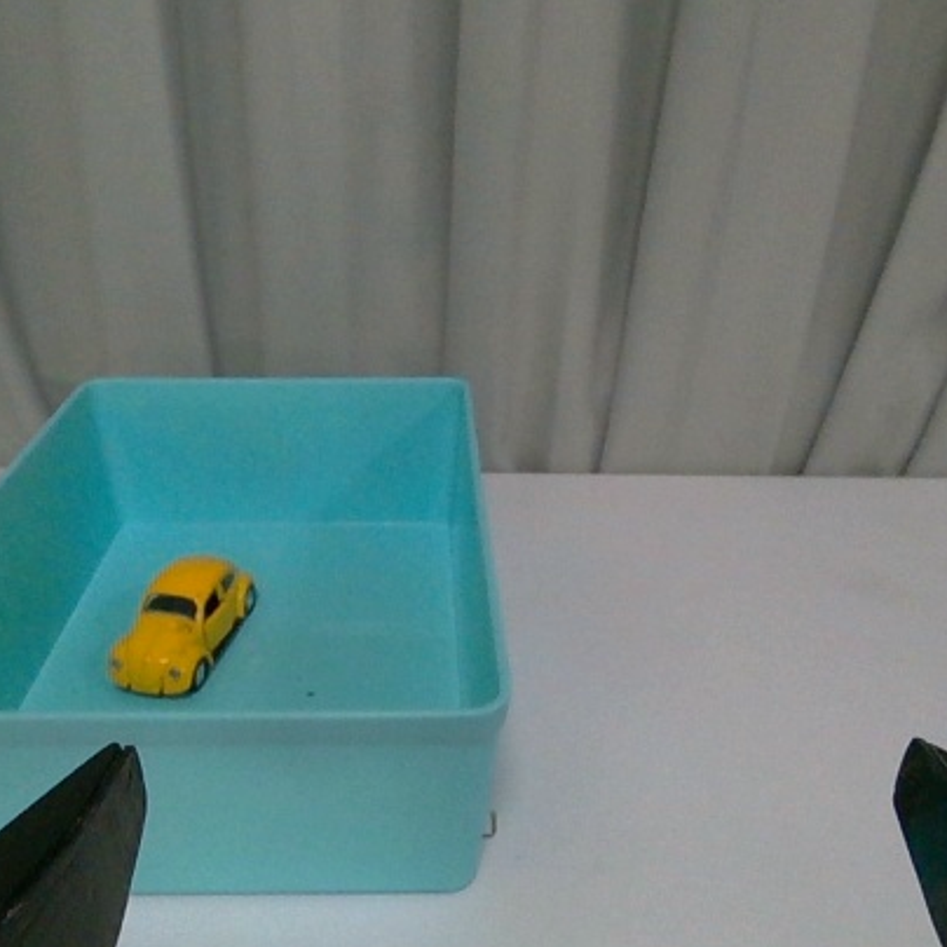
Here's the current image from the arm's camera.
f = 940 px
Prompt: How broad is the yellow beetle toy in cm?
Response: 4.6 centimetres.

Prompt: So how long's the yellow beetle toy in cm?
Response: 8.3 centimetres.

